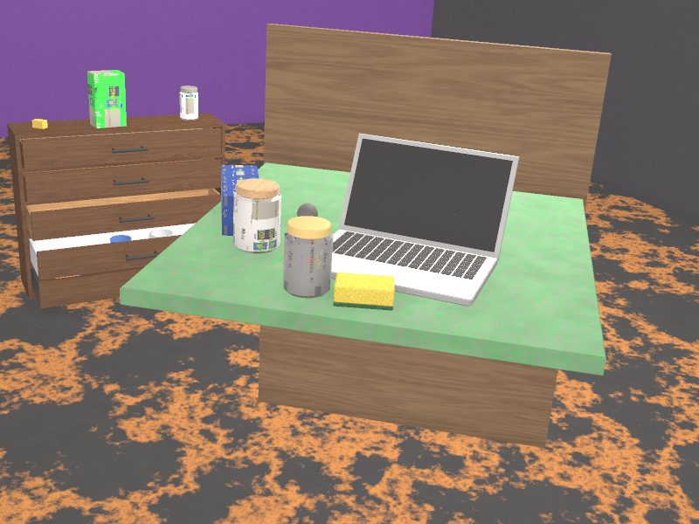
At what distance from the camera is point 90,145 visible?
2.713m

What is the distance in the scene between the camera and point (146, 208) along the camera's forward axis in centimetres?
281.1

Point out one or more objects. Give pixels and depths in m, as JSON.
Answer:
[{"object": "jar", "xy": [307, 257], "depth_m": 1.312}]

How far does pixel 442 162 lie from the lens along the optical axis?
1565mm

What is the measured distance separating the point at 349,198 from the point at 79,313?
4.729ft

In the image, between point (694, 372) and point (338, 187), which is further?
point (694, 372)

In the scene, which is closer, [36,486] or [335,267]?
[335,267]

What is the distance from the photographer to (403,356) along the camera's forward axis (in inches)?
85.67

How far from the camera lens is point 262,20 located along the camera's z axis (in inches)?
199.57

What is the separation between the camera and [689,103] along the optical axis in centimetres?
390.1

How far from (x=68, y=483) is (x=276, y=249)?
2.728 feet

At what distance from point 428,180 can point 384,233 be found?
0.126 metres

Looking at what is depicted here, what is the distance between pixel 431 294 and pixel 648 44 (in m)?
3.172

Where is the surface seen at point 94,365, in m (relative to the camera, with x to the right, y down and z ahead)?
(-0.716, 0.291, 2.438)

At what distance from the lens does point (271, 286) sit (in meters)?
1.376

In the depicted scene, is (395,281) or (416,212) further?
(416,212)

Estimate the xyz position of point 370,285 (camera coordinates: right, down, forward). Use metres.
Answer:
(0.031, 0.035, 1.323)

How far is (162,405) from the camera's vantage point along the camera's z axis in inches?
89.17
